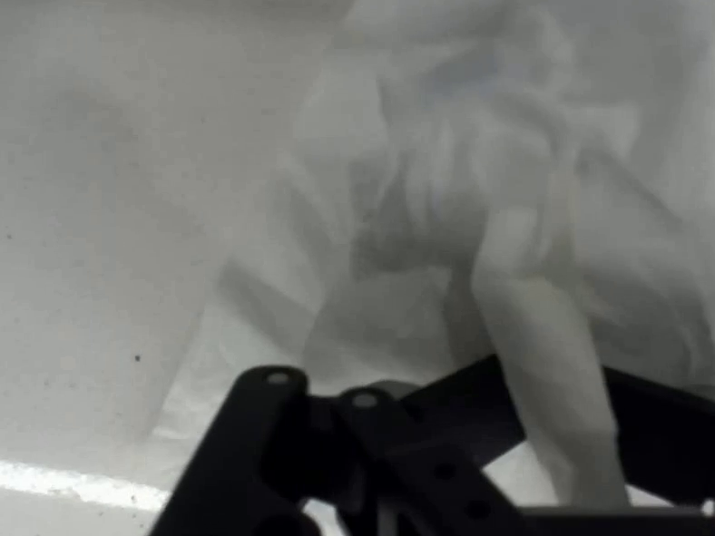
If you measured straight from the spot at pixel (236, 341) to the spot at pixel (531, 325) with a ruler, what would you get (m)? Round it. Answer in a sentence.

The spot at pixel (236, 341) and the spot at pixel (531, 325) are 0.07 metres apart.

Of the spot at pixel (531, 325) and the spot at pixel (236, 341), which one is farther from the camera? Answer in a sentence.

When the spot at pixel (236, 341) and the spot at pixel (531, 325) are compared by camera distance, the farther is the spot at pixel (236, 341).

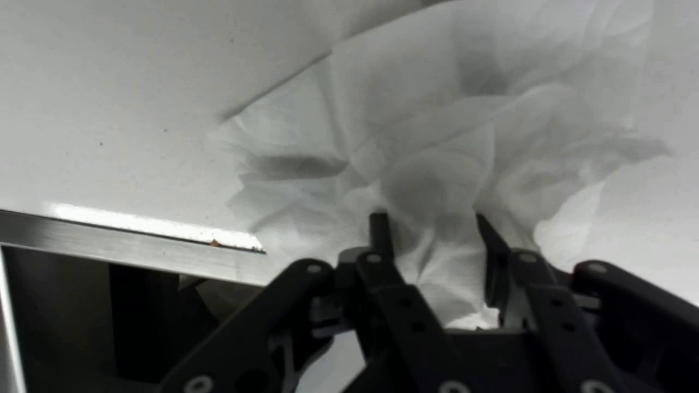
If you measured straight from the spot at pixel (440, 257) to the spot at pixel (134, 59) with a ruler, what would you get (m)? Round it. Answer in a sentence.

The spot at pixel (440, 257) and the spot at pixel (134, 59) are 0.15 metres apart.

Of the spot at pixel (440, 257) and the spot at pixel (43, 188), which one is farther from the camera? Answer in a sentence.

When the spot at pixel (43, 188) and the spot at pixel (440, 257) are compared by camera distance, the farther is the spot at pixel (43, 188).

